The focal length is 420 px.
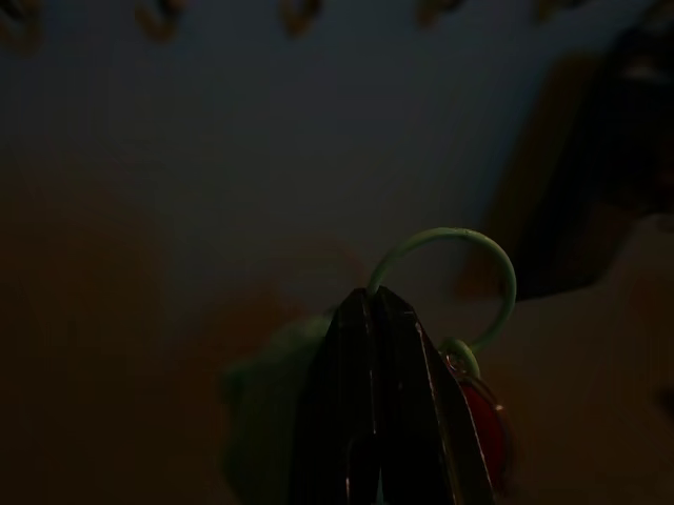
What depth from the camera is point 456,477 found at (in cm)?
6.3

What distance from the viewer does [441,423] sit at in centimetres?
6.7

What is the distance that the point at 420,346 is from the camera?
0.081 m

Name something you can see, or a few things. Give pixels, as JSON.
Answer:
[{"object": "pale green ring", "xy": [463, 276]}]

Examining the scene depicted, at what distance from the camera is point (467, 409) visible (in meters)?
0.071

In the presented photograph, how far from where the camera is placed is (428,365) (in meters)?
0.076
